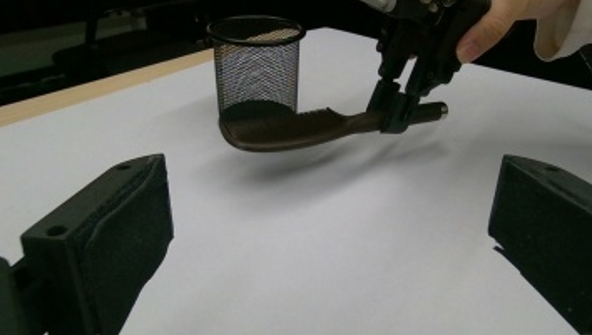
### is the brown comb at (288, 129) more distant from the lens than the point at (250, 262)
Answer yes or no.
Yes.

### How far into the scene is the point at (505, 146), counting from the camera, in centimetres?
37.4 centimetres.

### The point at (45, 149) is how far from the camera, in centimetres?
33.8 centimetres.

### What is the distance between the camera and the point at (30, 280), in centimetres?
6.3 centimetres.

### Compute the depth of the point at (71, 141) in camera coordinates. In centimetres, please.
35.0 centimetres.

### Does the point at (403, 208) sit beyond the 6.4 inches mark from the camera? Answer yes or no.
Yes.

